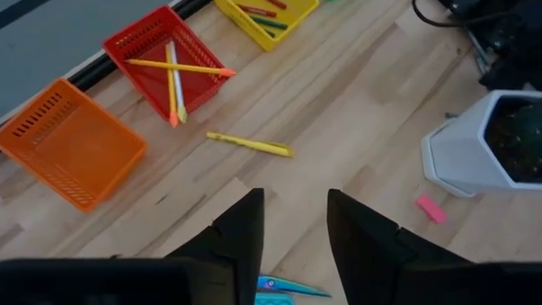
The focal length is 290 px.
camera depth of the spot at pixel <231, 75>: 41 centimeters
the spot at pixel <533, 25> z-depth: 42 centimeters
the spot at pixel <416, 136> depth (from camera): 50 centimeters
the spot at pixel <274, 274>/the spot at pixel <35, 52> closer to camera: The spot at pixel <274, 274>
